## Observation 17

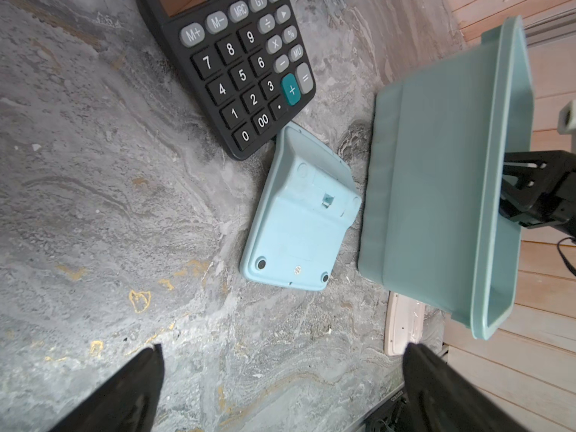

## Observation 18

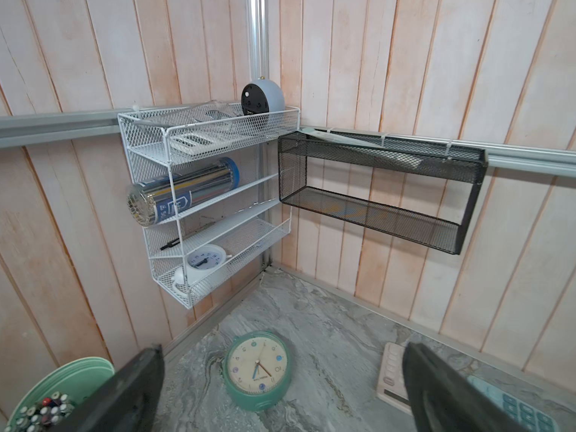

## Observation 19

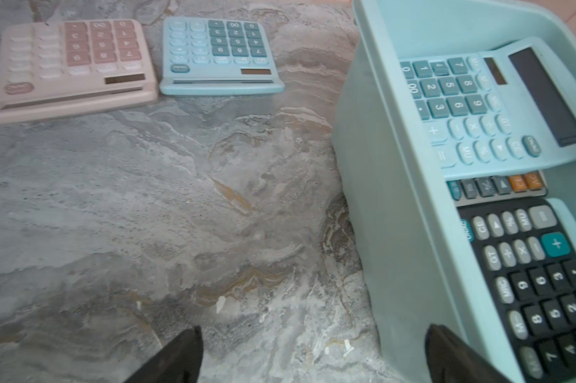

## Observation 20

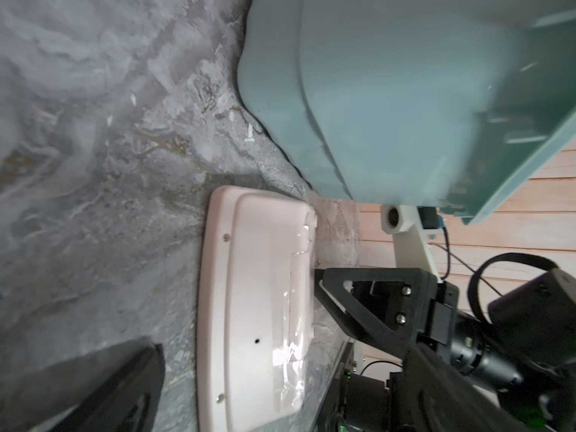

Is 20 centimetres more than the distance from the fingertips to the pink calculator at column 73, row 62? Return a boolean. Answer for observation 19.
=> false
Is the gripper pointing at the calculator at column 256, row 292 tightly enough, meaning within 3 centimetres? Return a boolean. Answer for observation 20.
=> true
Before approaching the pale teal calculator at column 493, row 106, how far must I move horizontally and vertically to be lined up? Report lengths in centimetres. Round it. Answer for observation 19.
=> right: 14, up: 7
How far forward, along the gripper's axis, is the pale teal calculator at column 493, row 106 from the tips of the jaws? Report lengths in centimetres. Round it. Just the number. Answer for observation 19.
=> 14
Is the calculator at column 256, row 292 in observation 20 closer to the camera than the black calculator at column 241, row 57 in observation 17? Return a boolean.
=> true
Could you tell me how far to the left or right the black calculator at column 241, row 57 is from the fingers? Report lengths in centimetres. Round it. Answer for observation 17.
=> left: 3
